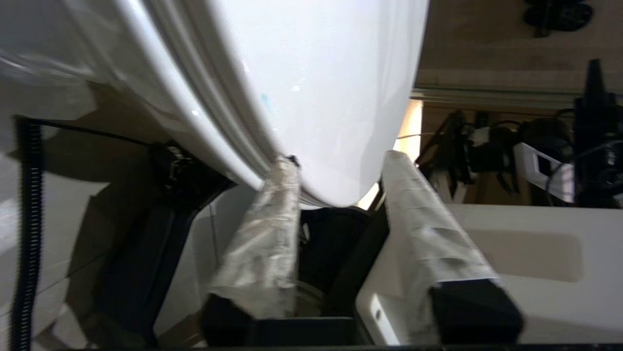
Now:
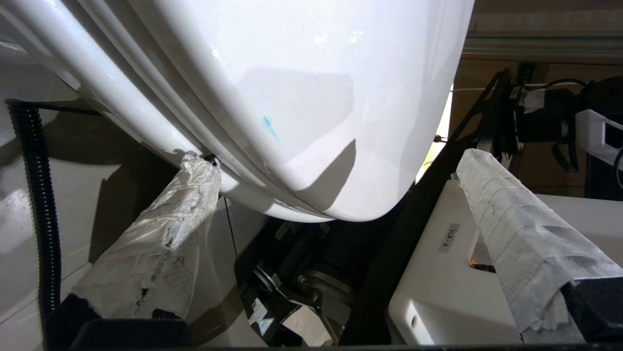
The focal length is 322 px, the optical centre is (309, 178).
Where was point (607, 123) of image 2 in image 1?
[537, 154]
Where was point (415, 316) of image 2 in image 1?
[379, 309]
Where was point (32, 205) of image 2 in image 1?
[20, 216]
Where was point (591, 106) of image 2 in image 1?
[525, 141]
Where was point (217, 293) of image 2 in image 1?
[197, 300]
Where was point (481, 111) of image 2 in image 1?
[436, 143]
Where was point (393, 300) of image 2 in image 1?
[359, 295]
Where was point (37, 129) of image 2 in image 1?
[37, 143]
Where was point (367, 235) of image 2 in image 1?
[338, 247]
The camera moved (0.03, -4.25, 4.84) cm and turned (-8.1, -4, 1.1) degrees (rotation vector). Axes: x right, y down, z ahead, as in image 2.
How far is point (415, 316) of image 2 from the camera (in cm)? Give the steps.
Same point in image 1: (379, 309)
Lens distortion: small
With the camera's turn undone = (379, 309) rotated by (8.1, 4, -1.1) degrees = (401, 259)
Parallax in y = 259 - 316 = -57 px
Pixels from centre = 259 - 178 = 81 px
Depth = (focal length * move down - pixels from centre * move ahead) / parallax = (322 * (-4.25) - 81 * 4.84) / (-57) = (-1368.5 - 392.04) / (-57) = -1760.54 / (-57) = 30.9 cm
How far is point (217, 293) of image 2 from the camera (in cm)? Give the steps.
Same point in image 1: (197, 300)
Lens distortion: small
With the camera's turn undone = (197, 300) rotated by (8.1, 4, -1.1) degrees = (228, 250)
Parallax in y = 250 - 293 = -43 px
Pixels from centre = 250 - 178 = 72 px
Depth = (focal length * move down - pixels from centre * move ahead) / parallax = (322 * (-4.25) - 72 * 4.84) / (-43) = (-1368.5 - 348.48) / (-43) = -1716.98 / (-43) = 39.9 cm
